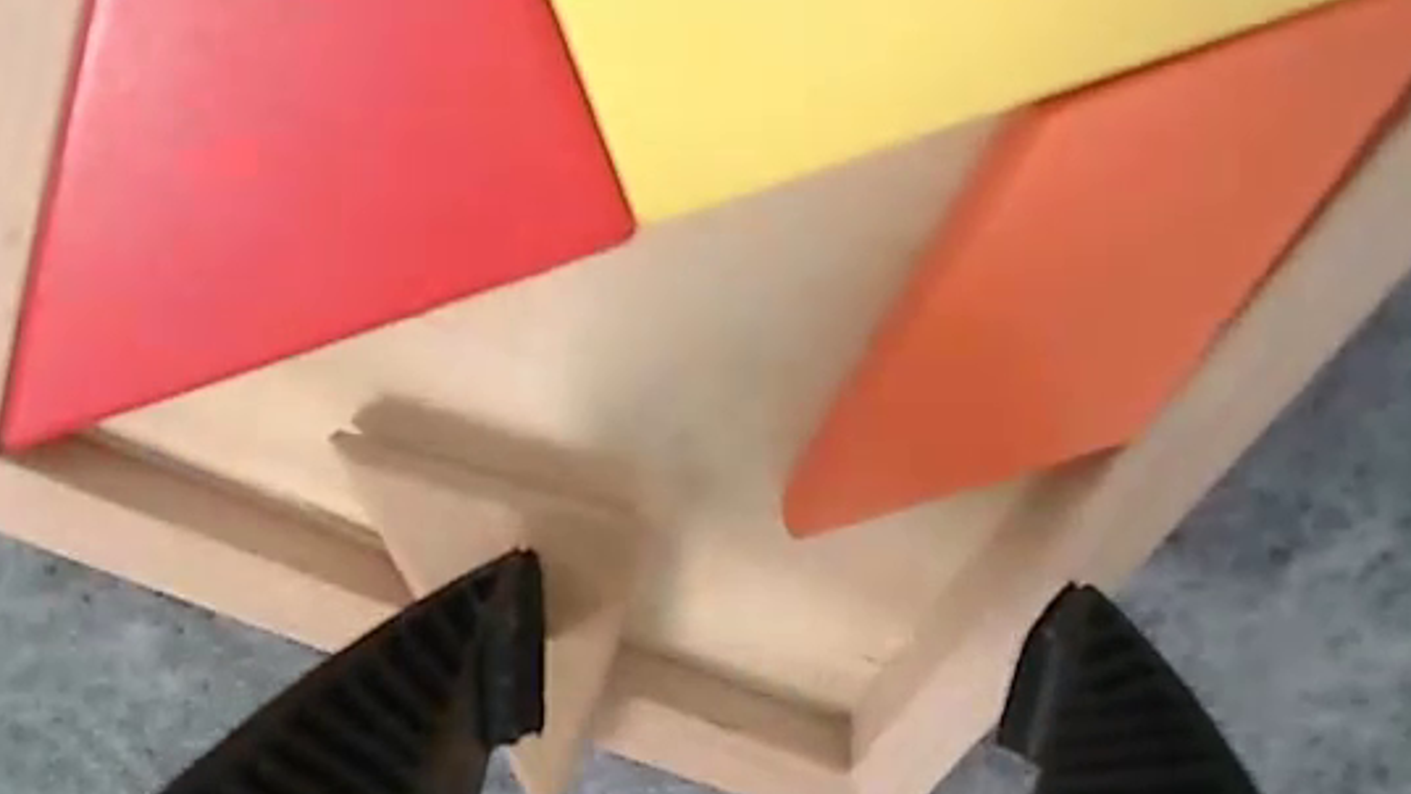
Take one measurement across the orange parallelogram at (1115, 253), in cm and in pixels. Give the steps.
Actual size ≈ 2.8 cm
Opposite edges: (988, 152), (1215, 332)
Size in pixels = √((1215 − 988)² + (332 − 152)²) = 290 px
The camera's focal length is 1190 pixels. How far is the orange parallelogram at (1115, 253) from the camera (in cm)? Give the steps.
Distance = focal length × actual size ÷ size in pixels = 1190 × 2.8 ÷ 290 = 11.5 cm
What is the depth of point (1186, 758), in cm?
9.4
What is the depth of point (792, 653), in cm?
14.3
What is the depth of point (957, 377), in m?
0.116
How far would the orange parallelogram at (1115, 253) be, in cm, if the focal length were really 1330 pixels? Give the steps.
Distance = focal length × actual size ÷ size in pixels = 1330 × 2.8 ÷ 290 = 12.8 cm
